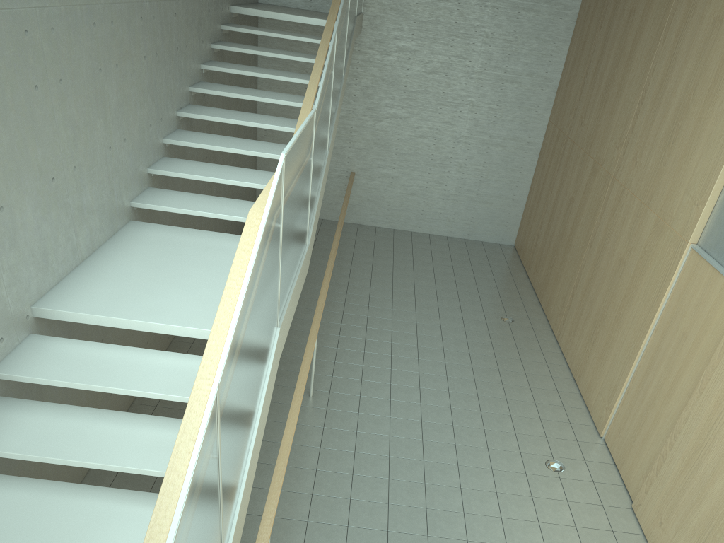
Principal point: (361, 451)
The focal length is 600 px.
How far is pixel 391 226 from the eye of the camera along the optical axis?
10.8 m

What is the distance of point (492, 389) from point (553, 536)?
2.27 meters

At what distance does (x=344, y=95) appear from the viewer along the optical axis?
31.5ft

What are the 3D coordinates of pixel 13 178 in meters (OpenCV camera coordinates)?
(-1.98, -1.55, 3.41)

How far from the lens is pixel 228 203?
5.39 metres

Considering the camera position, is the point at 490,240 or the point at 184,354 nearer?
the point at 184,354

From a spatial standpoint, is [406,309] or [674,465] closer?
[674,465]

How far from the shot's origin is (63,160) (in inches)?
155

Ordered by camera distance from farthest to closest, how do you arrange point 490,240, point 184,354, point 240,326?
point 490,240 > point 184,354 > point 240,326

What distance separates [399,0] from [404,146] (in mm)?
1956

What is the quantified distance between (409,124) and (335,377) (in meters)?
5.66

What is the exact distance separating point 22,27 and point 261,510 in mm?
3373

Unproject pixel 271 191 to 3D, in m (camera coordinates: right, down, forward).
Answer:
(-0.45, -1.28, 2.97)

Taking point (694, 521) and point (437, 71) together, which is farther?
point (437, 71)

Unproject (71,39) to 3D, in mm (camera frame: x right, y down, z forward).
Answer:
(-1861, -2632, 3843)

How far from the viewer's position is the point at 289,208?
366 cm

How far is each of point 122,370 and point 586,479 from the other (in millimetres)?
4181

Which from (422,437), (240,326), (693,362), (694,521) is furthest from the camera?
(422,437)

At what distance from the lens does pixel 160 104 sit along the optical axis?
5.53 meters

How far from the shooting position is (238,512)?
306 centimetres

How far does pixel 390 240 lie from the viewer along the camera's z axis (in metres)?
10.3

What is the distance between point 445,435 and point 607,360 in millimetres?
1958

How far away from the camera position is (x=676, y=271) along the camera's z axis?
16.9 ft
